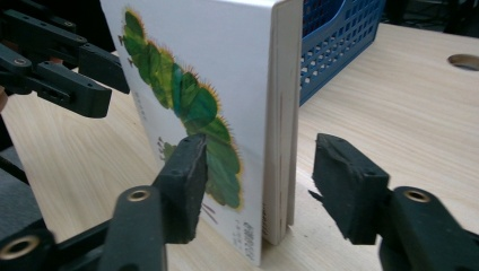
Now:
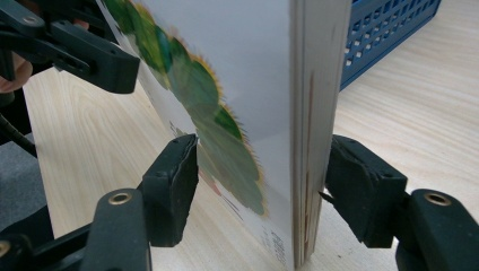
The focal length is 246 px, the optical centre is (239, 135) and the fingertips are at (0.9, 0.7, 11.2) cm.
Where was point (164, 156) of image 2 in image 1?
[177, 155]
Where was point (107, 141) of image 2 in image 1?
[97, 156]
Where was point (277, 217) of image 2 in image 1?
[250, 205]
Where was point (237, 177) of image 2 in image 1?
[220, 176]
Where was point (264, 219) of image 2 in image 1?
[239, 211]
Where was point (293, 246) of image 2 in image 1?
[261, 231]
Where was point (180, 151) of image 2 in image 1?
[192, 150]
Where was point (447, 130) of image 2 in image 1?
[384, 133]
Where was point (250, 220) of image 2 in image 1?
[224, 219]
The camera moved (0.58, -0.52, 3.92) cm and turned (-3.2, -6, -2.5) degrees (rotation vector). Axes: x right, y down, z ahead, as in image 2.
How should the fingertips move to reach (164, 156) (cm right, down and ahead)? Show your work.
Same point in image 1: (177, 155)
Lens distortion: small
Without the rotation = (177, 155) rotated by (3.2, 6, 2.5) degrees = (203, 139)
Parallax in x = 203 − 164 = 39 px
Pixels from centre = 203 − 239 = -36 px
Depth = (focal length × move right − pixels from centre × move ahead) ÷ parallax = (246 × 0.58 − (-36) × 3.92) ÷ 39 = (142.68 − (-141.12)) ÷ 39 = 283.8 ÷ 39 = 7.3 cm
Right of the camera = (x − centre x) × depth ÷ focal length = (164 − 239) × 7.3 ÷ 246 = -2.2 cm
Down from the camera = (y − centre y) × depth ÷ focal length = (156 − 135) × 7.3 ÷ 246 = 0.6 cm
From the fingertips = (right, down, depth) − fingertips = (-2.2, 0.6, 7.3) − (0.9, 0.7, 11.2) = (-3.1, -0.1, -3.9) cm
Between the fingers? maybe
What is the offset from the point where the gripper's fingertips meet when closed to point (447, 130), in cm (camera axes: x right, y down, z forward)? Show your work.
Same point in image 1: (384, 133)
Lens distortion: small, but there's too little parallax to triangulate reliably
Depth ≈ 21.1 cm
Right of the camera ≈ 18.1 cm
Down from the camera ≈ -0.4 cm
From the fingertips = (right, down, depth) − fingertips = (18.1, -0.4, 21.1) − (0.9, 0.7, 11.2) = (17.2, -1.1, 9.9) cm
Between the fingers? no
